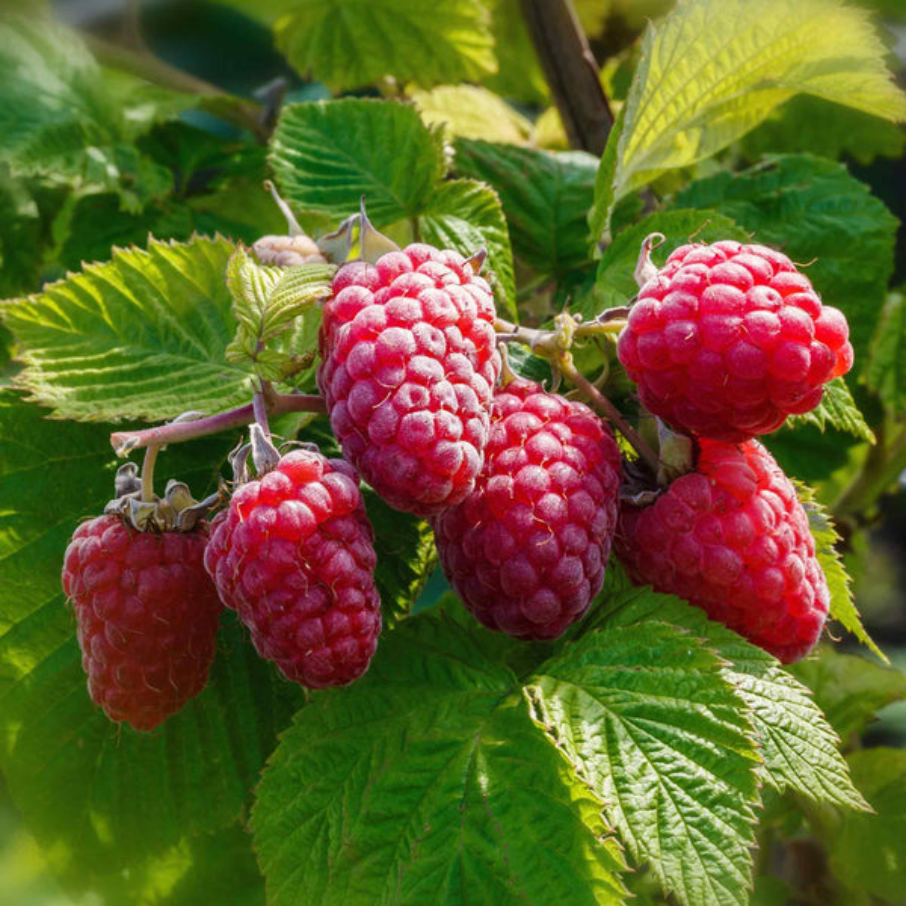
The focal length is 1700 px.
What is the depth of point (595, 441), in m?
0.179
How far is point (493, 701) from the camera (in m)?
0.190
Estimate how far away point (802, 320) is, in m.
0.170
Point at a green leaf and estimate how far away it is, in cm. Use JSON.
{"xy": [761, 696], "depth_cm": 18.2}
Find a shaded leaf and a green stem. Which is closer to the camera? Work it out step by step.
Shaded leaf: pixel (357, 159), depth: about 23.1 cm
Green stem: pixel (609, 411), depth: about 18.6 cm
Depths: 18.6 < 23.1
Answer: green stem
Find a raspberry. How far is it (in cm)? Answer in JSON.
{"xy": [411, 375], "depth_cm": 16.7}
